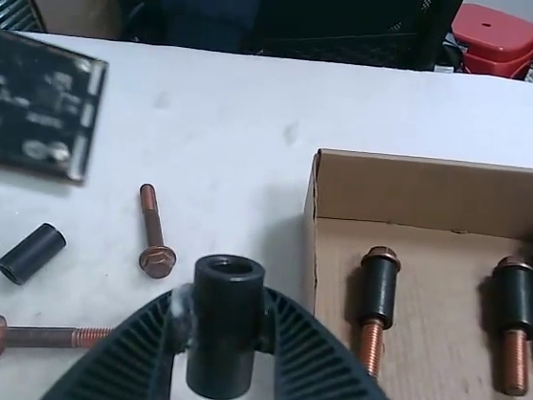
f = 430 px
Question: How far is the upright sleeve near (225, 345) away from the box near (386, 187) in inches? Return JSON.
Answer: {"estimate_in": 6.4}

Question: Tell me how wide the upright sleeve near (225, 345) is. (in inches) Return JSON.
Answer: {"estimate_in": 0.8}

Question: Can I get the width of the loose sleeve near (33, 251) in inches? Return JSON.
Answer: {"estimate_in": 0.7}

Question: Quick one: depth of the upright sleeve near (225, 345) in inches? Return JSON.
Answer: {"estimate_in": 4.7}

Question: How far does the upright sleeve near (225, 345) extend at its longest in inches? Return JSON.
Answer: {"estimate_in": 1.6}

